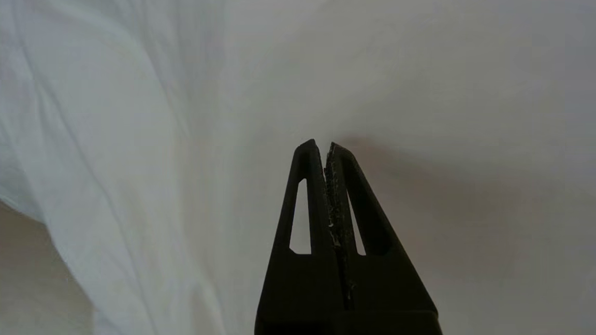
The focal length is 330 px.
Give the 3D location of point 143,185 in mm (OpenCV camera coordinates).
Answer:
(-119, 14, 261)

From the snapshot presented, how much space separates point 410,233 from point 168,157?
182 mm

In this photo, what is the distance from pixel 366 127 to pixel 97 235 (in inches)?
9.54

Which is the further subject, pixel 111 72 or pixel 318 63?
pixel 111 72

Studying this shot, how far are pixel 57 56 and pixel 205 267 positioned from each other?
247mm

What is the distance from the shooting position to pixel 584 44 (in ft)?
0.390

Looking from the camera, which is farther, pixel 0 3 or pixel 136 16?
pixel 0 3

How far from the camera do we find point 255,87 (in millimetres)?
171

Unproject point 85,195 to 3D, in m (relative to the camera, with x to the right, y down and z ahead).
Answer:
(-0.181, 0.024, 0.288)

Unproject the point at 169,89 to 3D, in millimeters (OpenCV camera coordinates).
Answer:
(-94, -57, 246)

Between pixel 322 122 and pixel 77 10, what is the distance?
10.84 inches

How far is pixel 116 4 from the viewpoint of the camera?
0.887 ft

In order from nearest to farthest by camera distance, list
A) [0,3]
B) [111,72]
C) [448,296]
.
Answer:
[448,296], [111,72], [0,3]

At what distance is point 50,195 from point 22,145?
0.226 ft

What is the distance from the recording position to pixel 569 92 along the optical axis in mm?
122

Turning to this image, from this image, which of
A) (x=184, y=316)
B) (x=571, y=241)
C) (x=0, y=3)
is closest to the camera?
(x=571, y=241)

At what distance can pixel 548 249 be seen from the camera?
0.132m

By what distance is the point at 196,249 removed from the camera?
0.734ft

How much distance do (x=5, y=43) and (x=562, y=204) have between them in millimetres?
484

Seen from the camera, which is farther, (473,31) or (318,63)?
(318,63)

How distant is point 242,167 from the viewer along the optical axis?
18.5 cm

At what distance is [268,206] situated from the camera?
17.8cm

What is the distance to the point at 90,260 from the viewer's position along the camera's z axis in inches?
10.91
